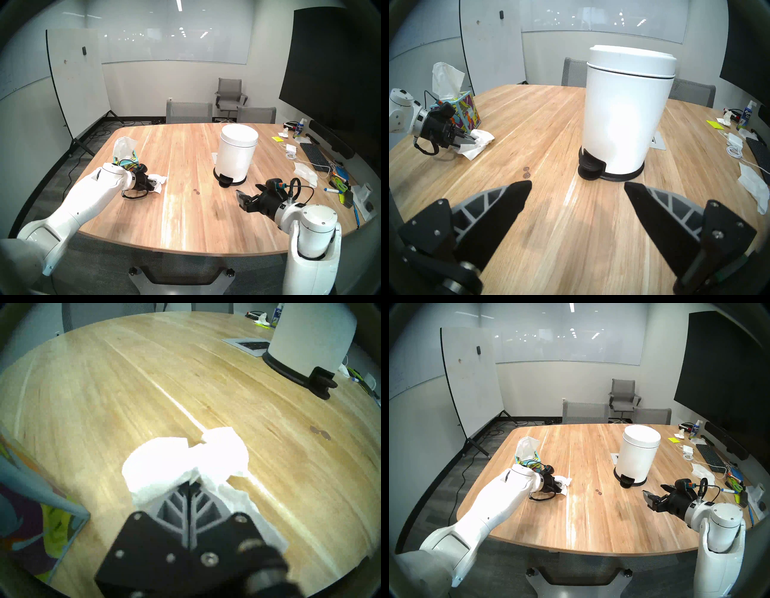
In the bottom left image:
- Give me the depth of the tissue located at <175, 459>. [mm]
- about 114 mm
- How far does the surface at <320, 392> lie from the point of view of this shot? [mm]
- about 247 mm
- Camera-to-spill located at <319, 434> range? [mm]
- about 181 mm
- Distance of the surface at <128, 416> from the lens? [mm]
- about 160 mm
- The surface at <155, 573> closer than 88 mm to the lens? Answer yes or no.
- yes
- am i right that the surface at <215, 399> is further from camera than the surface at <297, 525>
Answer yes or no.
- yes
